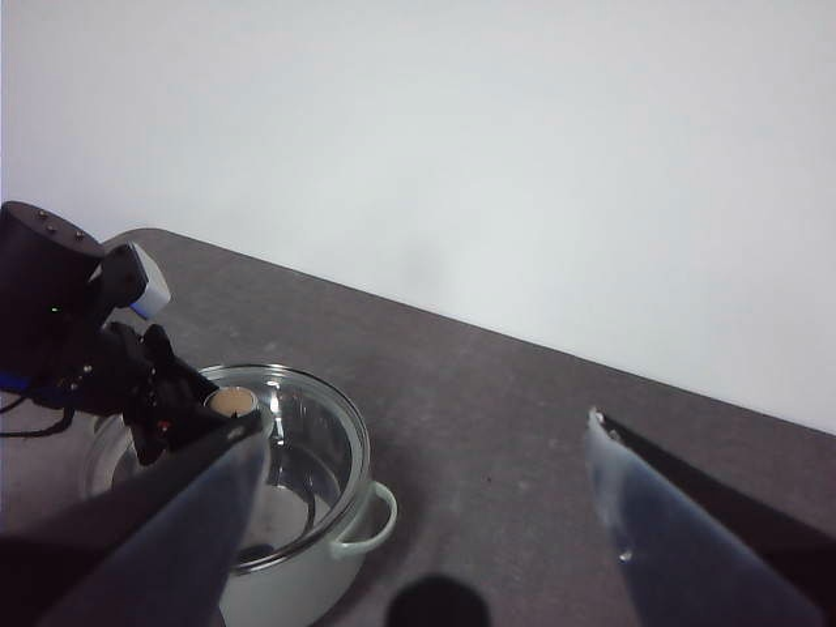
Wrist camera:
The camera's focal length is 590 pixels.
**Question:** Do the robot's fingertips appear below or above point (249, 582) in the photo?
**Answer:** In the photo, the robot's fingertips are above point (249, 582).

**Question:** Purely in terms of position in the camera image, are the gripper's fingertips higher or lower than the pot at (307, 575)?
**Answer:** The gripper's fingertips are higher in the camera image.

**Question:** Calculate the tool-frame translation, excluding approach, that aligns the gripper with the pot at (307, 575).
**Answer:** The gripper should go 9.5cm left and 29.4cm down.

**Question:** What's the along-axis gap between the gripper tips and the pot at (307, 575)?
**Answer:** About 24.8cm along the axis.

